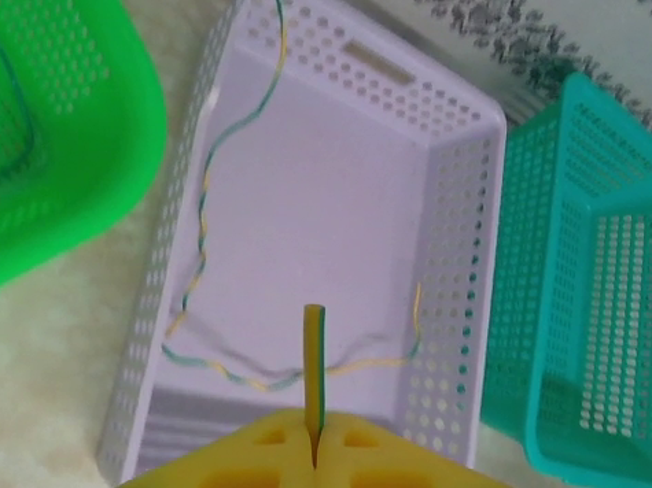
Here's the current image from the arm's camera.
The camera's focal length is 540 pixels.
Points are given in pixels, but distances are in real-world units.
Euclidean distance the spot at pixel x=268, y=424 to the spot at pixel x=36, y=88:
29.0 centimetres
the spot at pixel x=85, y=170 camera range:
27.1 centimetres
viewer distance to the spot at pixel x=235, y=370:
37.9 centimetres
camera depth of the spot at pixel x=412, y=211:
49.5 centimetres
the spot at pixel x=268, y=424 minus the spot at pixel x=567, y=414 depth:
-52.1 centimetres
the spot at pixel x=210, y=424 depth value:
36.5 centimetres
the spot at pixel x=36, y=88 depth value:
29.9 centimetres
